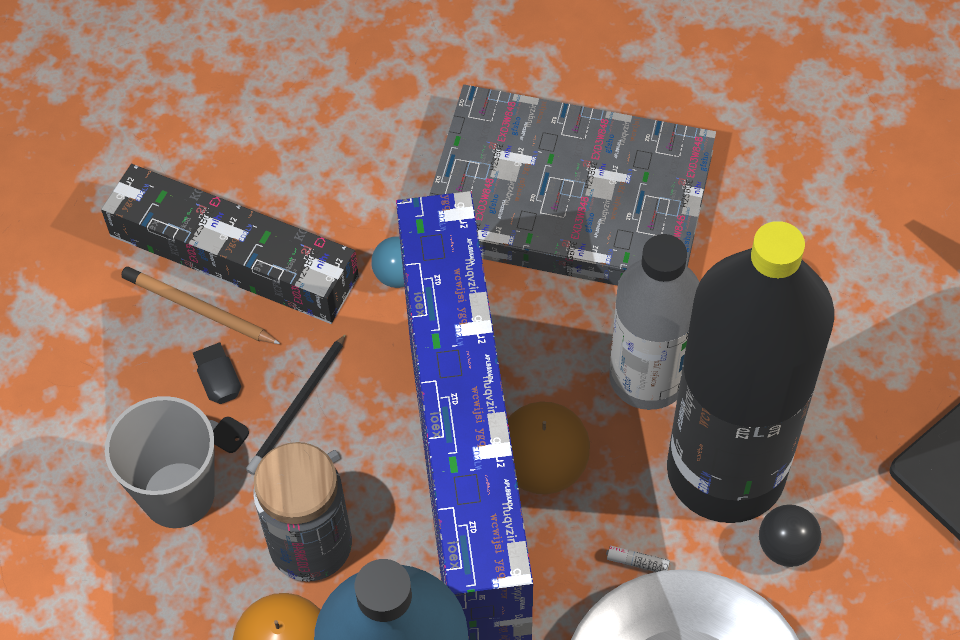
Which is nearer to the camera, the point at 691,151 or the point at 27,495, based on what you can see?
the point at 27,495

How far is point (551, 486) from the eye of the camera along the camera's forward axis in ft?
4.337

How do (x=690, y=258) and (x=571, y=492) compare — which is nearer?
(x=571, y=492)

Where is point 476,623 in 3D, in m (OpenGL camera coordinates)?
(-0.002, -0.189, -1.154)

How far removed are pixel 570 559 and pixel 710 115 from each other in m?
0.409

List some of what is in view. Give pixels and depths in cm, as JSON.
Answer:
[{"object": "plug", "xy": [217, 374], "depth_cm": 139.4}, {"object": "battery", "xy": [637, 559], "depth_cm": 132.0}]

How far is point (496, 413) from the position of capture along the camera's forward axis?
1165 millimetres

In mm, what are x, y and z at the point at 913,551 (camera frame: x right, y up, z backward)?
(311, -166, -1331)

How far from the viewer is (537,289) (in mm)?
1444

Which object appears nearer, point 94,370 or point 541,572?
point 541,572

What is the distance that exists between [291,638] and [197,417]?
175mm

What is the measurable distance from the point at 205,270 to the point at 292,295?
80mm

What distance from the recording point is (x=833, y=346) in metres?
1.415

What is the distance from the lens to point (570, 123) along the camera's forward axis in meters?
1.489

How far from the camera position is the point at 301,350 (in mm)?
1420

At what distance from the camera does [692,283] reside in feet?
4.211

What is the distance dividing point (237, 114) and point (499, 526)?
54.3 centimetres

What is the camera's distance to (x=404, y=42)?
1.566m
